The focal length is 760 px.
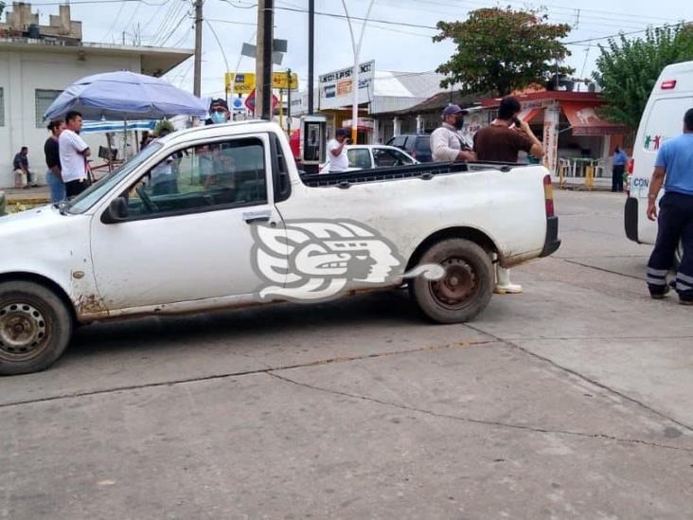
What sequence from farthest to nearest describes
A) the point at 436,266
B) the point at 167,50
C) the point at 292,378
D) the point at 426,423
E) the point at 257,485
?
the point at 167,50 > the point at 436,266 > the point at 292,378 > the point at 426,423 > the point at 257,485

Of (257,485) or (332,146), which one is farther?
(332,146)

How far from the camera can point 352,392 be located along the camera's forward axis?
192 inches

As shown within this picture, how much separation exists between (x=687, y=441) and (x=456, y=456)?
4.14 feet

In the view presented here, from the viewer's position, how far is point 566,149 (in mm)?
36625

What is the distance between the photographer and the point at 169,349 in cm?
601

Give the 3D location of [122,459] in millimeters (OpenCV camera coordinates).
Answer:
(-1162, 1037, 3951)

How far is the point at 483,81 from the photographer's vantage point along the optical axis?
37344 mm

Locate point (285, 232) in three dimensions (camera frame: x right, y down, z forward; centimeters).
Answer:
(-48, -21, 596)

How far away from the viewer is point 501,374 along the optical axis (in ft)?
16.9

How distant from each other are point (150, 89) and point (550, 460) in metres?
11.6

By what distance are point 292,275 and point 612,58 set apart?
28.0 meters

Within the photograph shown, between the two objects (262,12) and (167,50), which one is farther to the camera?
(167,50)

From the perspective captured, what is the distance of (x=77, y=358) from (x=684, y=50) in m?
29.0

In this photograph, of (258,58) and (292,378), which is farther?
(258,58)

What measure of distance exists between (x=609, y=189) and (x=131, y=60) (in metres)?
17.6

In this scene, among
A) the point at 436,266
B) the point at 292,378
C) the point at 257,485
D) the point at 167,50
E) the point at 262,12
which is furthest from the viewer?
the point at 167,50

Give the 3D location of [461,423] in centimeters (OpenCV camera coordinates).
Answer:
(65, 93, 433)

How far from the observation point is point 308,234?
19.7 ft

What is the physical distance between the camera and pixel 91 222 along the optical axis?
18.2ft

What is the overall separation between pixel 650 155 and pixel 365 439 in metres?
6.12

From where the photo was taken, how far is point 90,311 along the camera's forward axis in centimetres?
566

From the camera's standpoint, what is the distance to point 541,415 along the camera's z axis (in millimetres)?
4410
